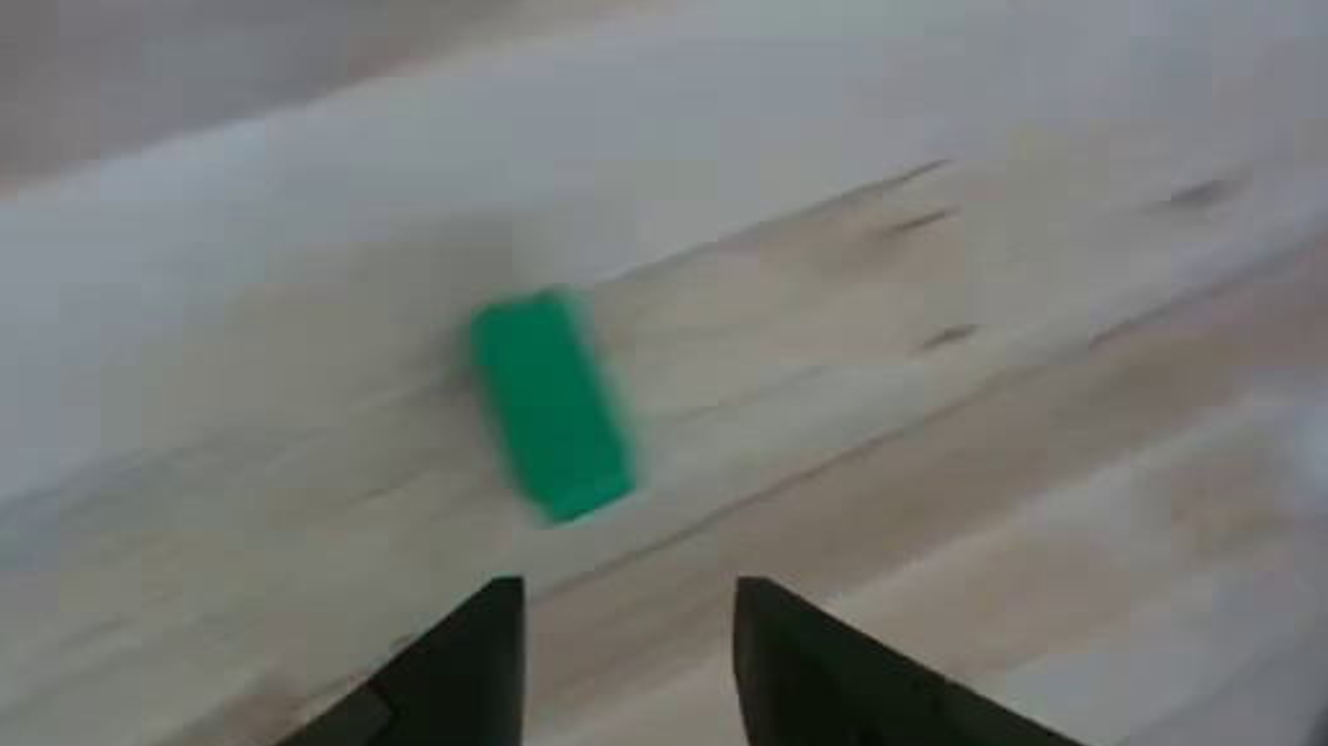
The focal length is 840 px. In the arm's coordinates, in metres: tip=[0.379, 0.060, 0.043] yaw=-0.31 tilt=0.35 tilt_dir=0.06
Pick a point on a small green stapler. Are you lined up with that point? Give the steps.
Small green stapler: pixel (554, 410)
Spot straight below the gripper: (520, 504)
Error right in the image ≈ 0.001 m
Error up in the image ≈ 0.021 m
Image right, in the arm's axes = (cos(yaw), sin(yaw)) = (cos(-0.31), sin(-0.31)) = (0.952, -0.305)
Image up, in the arm's axes = (-sin(yaw), cos(yaw)) = (0.305, 0.952)
Move = error right × image right + error up × image up = 0.001 × (0.952, -0.305) + 0.021 × (0.305, 0.952) = (0.007, 0.020) m
New position = tip + move = (0.379, 0.060) + (0.007, 0.020) = (0.386, 0.080) m
Length of the move = √(0.007² + 0.020²) = 0.021 m
Lined up (within 0.02 m)? 0.021 ≥ 0.02, so no
